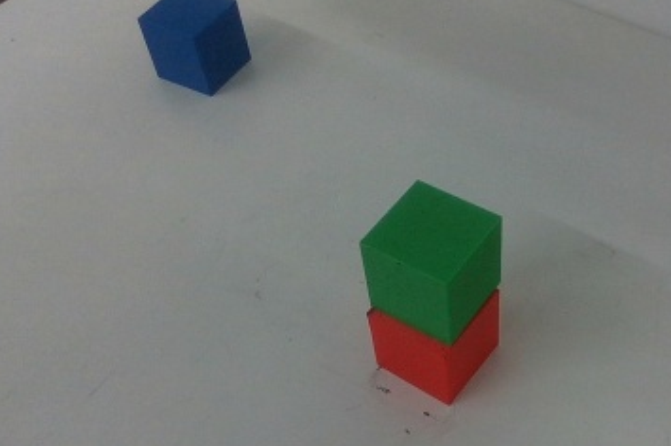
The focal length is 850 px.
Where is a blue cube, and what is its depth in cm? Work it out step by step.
Pixel: (191, 25)
Edge pixels: (152, 55), (241, 23)
Apparent size = √((241 - 152)² + (55 - 23)²) = 95 px
Physical size ≈ 6.8 cm
Distance from the camera = focal length · physical size / apparent size = 850 · 6.8 / 95 = 60.8 cm
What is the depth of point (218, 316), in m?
0.514
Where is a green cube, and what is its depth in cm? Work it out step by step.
Pixel: (430, 248)
Edge pixels: (371, 229), (491, 289)
Apparent size = √((491 - 371)² + (289 - 229)²) = 134 px
Physical size ≈ 6.9 cm
Distance from the camera = focal length · physical size / apparent size = 850 · 6.9 / 134 = 43.8 cm
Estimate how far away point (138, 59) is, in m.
0.658
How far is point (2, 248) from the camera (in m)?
0.552
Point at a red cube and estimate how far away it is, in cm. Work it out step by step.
Pixel: (430, 363)
Edge pixels: (379, 362), (497, 342)
Apparent size = √((497 - 379)² + (362 - 342)²) = 120 px
Physical size ≈ 6.7 cm
Distance from the camera = focal length · physical size / apparent size = 850 · 6.7 / 120 = 47.5 cm
